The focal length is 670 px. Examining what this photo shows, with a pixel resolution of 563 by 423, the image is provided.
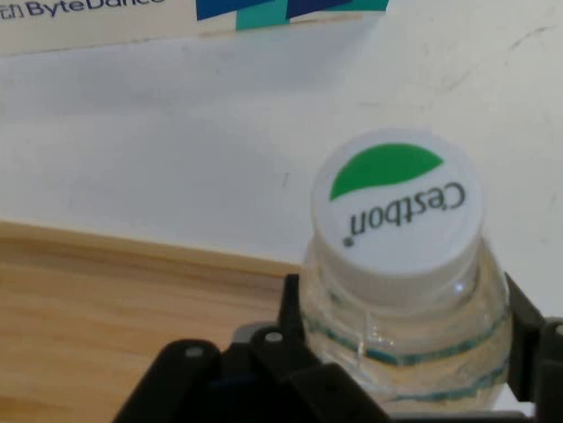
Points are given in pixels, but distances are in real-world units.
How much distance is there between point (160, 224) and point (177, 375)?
0.243 metres

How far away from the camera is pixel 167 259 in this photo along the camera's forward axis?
0.352 metres

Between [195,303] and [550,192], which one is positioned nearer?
[195,303]

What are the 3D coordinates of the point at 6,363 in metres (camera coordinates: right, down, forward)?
(-0.133, 0.073, 0.326)

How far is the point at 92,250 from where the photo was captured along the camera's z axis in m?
0.351

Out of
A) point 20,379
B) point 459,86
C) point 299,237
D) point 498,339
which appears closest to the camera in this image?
point 498,339

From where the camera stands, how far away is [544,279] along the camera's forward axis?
0.364 metres

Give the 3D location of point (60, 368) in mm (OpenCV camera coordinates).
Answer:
(-107, 76, 327)

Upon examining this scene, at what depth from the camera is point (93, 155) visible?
372 millimetres

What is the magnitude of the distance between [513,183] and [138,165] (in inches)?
8.34

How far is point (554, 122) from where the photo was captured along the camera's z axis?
40.0 cm

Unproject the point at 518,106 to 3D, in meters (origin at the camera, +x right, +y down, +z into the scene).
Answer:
(0.141, -0.063, 0.402)

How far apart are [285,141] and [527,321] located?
0.810 feet

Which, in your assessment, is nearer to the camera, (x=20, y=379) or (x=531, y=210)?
(x=20, y=379)

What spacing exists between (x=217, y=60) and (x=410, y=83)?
0.118 m

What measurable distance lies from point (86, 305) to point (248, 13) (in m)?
0.191

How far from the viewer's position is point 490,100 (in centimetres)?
40.3

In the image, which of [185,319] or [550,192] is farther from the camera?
[550,192]

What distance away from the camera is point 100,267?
34.7cm

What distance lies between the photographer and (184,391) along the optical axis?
0.117 m

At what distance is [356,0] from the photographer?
1.327 ft

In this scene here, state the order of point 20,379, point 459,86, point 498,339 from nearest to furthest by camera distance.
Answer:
point 498,339 → point 20,379 → point 459,86

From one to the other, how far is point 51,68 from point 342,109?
0.173m
